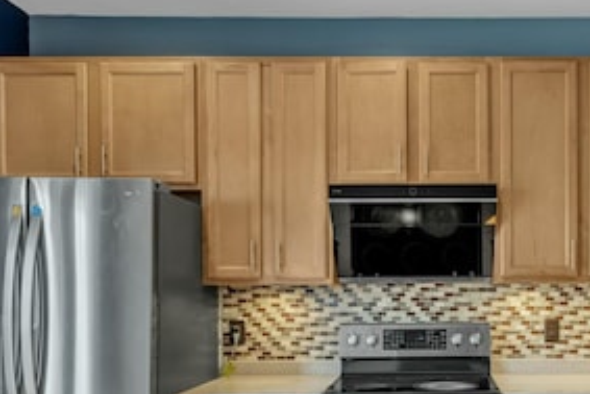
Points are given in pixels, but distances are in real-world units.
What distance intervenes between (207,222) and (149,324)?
693mm

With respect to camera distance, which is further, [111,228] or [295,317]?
[295,317]

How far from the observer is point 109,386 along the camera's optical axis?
10.0 feet

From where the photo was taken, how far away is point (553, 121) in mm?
3422

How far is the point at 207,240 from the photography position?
362 centimetres

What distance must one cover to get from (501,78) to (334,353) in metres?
1.59

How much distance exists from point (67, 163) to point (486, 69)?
201cm

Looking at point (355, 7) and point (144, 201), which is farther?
point (355, 7)

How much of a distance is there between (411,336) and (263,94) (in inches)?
53.5

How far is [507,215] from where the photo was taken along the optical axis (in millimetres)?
3410

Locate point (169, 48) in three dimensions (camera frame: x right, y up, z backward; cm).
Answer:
(-60, 73, -403)

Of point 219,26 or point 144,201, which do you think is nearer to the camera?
point 144,201

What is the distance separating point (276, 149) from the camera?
3.62m

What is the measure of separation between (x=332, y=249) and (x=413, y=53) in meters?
1.09

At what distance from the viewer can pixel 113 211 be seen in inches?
124

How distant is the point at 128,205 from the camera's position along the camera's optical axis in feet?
10.3

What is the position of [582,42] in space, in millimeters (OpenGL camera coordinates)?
(1449, 783, -3678)

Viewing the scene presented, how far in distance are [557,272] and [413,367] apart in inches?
33.4

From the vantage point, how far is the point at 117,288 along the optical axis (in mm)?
3092

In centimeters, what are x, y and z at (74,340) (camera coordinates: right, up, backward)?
(-85, -57, -307)

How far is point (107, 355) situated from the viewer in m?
3.06
